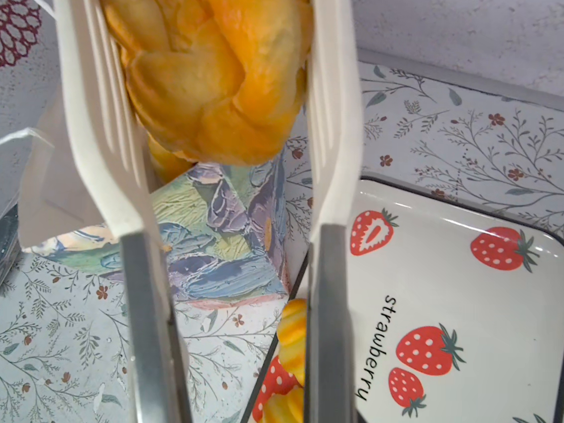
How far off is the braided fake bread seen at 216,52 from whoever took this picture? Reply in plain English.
The braided fake bread seen at 216,52 sits about 10.3 centimetres away.
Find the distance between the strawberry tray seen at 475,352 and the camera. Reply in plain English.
Around 35.7 centimetres.
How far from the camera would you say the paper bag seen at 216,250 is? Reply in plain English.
Approximately 24.1 centimetres.
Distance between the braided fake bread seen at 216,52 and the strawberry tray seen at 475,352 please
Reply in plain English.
38.1 centimetres or so.
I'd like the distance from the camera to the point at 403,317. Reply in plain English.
Somewhere near 37.7 centimetres.
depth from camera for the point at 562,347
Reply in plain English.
Its depth is about 35.1 centimetres.
